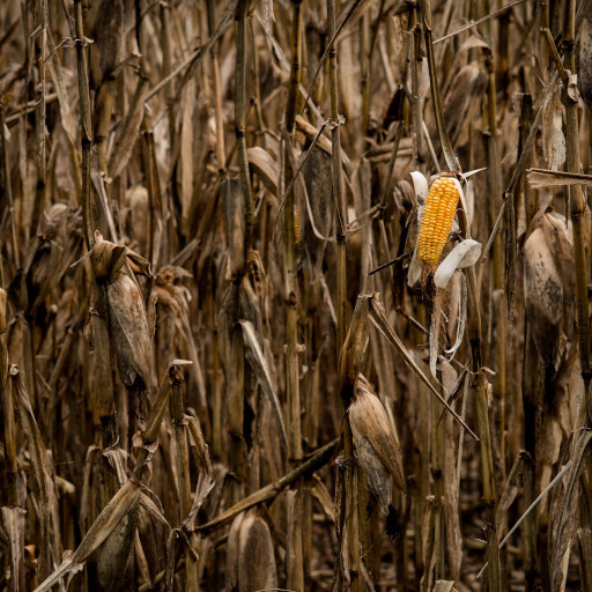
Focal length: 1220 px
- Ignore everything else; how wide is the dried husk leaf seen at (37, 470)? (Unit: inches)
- I'd say 1.3 inches.
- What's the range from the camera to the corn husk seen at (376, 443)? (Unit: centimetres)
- The camera is 221.0 centimetres from the corn husk seen at (376, 443).
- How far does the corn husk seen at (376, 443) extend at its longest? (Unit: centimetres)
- Probably 24.9 centimetres.
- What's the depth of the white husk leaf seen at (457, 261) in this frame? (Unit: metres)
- The white husk leaf seen at (457, 261) sits about 2.055 metres away.
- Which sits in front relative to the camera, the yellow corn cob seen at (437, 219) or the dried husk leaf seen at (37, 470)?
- The yellow corn cob is in front.
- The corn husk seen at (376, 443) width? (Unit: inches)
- 2.9 inches
